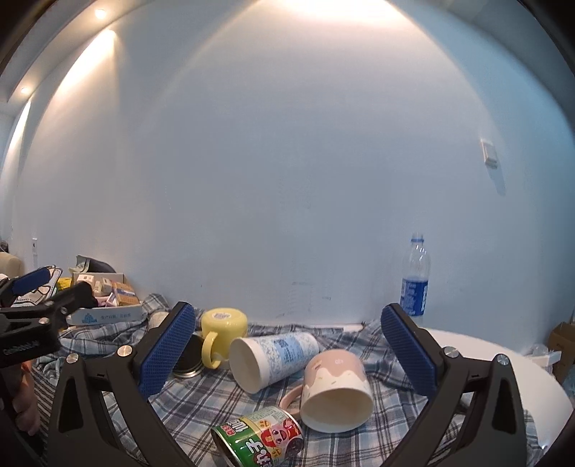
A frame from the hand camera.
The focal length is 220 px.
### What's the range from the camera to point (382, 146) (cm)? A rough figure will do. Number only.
49

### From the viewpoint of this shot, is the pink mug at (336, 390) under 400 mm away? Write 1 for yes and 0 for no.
1

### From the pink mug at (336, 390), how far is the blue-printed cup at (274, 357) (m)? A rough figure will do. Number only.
0.11

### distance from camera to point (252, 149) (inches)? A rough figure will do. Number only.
20

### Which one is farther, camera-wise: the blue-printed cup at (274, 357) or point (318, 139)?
point (318, 139)

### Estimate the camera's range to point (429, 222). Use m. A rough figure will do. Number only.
0.49

